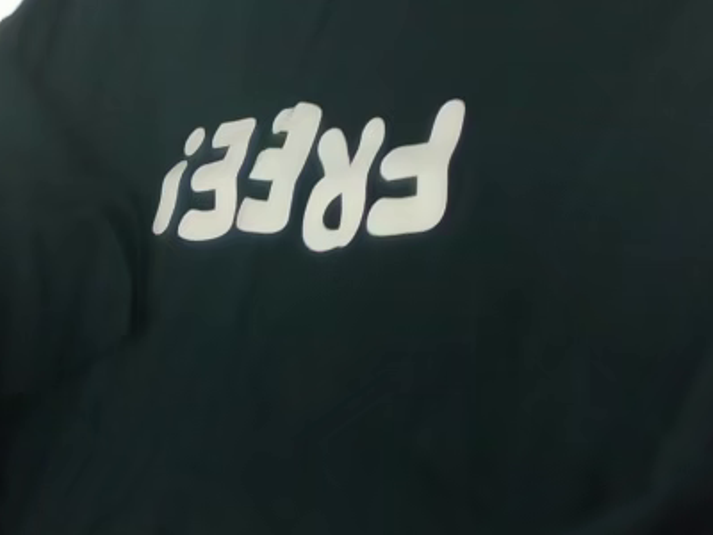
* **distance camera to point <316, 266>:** 387 millimetres
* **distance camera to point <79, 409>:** 466 millimetres
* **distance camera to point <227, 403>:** 394 millimetres
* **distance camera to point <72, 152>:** 544 millimetres
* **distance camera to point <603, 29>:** 331 millimetres
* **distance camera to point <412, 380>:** 333 millimetres
